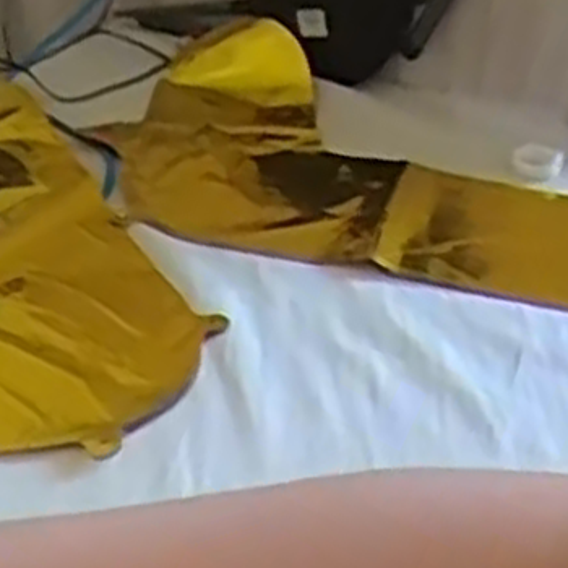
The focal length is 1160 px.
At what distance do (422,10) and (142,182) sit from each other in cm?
22.7

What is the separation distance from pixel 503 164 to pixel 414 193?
0.080 metres

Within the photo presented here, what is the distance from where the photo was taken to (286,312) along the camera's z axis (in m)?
0.622

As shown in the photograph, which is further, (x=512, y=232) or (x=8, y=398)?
(x=512, y=232)

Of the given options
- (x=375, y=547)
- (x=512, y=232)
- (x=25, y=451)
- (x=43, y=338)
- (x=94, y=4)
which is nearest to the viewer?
(x=375, y=547)

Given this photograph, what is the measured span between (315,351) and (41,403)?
140 millimetres

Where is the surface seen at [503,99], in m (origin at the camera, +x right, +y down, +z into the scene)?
(0.152, -0.127, 0.813)

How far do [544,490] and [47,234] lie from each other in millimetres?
390

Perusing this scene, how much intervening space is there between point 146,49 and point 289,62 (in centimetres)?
13.0

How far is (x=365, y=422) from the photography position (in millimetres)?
552

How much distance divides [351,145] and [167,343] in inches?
9.82

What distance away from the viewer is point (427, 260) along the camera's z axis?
666 millimetres

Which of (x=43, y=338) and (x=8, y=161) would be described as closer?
(x=43, y=338)

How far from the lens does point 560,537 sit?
1.170 ft

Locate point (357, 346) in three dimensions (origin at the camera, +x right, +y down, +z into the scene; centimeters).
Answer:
(3.8, 3.2, 60.0)

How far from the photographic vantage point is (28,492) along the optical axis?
0.520 meters

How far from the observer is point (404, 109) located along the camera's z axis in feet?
2.655

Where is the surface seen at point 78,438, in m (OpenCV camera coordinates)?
(-0.095, 0.072, 0.532)

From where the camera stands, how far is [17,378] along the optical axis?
567 millimetres

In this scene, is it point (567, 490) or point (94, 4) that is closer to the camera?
point (567, 490)

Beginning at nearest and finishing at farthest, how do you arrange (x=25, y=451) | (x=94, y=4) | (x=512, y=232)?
(x=25, y=451), (x=512, y=232), (x=94, y=4)

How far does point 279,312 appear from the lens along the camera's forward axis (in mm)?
621

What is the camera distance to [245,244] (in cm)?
68.8
